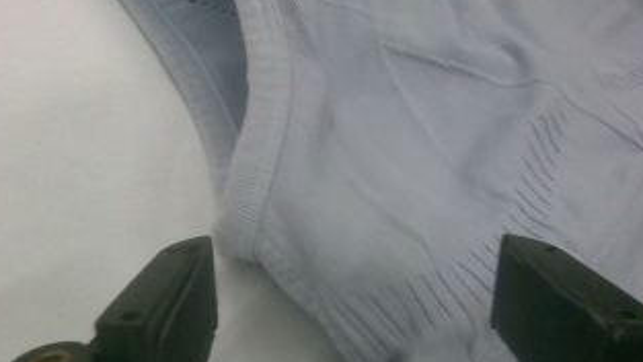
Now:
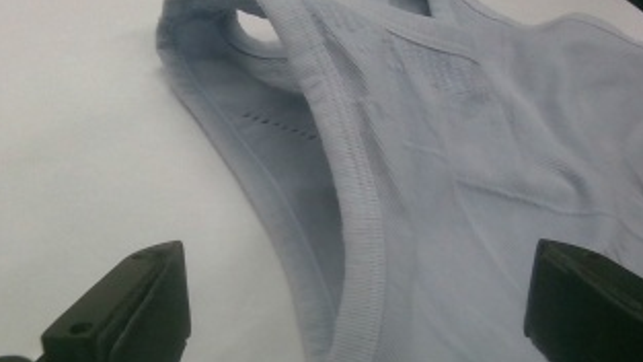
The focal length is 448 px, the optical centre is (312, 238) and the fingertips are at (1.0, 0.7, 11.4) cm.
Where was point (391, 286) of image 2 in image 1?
[294, 122]
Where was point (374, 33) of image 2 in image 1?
out of view
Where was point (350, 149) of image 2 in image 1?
[262, 4]
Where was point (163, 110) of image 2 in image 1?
out of view
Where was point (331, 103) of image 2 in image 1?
out of view
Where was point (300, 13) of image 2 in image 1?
out of view
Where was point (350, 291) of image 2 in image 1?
[249, 126]
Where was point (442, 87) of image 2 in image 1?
out of view
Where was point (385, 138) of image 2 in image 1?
out of view
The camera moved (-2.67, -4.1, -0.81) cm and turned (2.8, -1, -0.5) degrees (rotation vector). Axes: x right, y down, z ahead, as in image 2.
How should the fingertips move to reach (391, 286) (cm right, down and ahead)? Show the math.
Same point in image 1: (294, 122)
Lens distortion: small
Corrected for the turn = (294, 122) rotated by (-2.8, 1, 0.5) degrees = (303, 145)
Parallax in y = 145 - 286 = -141 px
Pixels from centre = 145 - 238 = -93 px
Depth = (focal length * move down - pixels from centre * move ahead) / parallax = (448 * (-4.1) - (-93) * (-0.81)) / (-141) = (-1836.8 - 75.33) / (-141) = -1912.13 / (-141) = 13.6 cm
Right of the camera = (x - centre x) * depth / focal length = (391 - 312) * 13.6 / 448 = 2.4 cm
Down from the camera = (y - centre y) * depth / focal length = (286 - 238) * 13.6 / 448 = 1.5 cm
Offset = (right, down, depth) - fingertips = (2.4, 1.5, 13.6) - (1.0, 0.7, 11.4) = (1.4, 0.8, 2.2) cm
Between the fingers? no
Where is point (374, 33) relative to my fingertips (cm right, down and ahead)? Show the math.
Same point in image 1: out of view, so can't triangulate
Estimated depth: about 16.7 cm
Right of the camera = (x - centre x) * depth / focal length = (374 - 312) * 16.7 / 448 = 2.3 cm
Down from the camera = (y - centre y) * depth / focal length = (33 - 238) * 16.7 / 448 = -7.6 cm
Offset = (right, down, depth) - fingertips = (2.3, -7.6, 16.7) - (1.0, 0.7, 11.4) = (1.3, -8.3, 5.3) cm
Between the fingers? no
